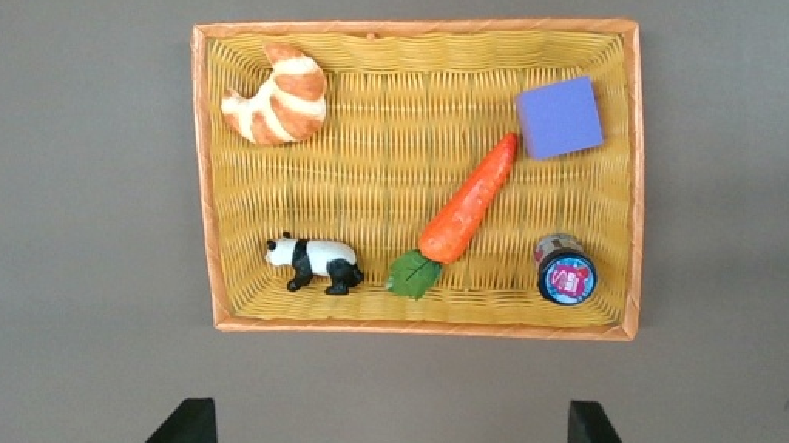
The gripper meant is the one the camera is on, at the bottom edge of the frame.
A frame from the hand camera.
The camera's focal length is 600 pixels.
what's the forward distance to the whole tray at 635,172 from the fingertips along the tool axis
Approximately 358mm.
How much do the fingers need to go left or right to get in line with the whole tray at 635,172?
Right by 187mm.
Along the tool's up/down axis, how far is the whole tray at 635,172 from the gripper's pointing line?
Up by 64mm.
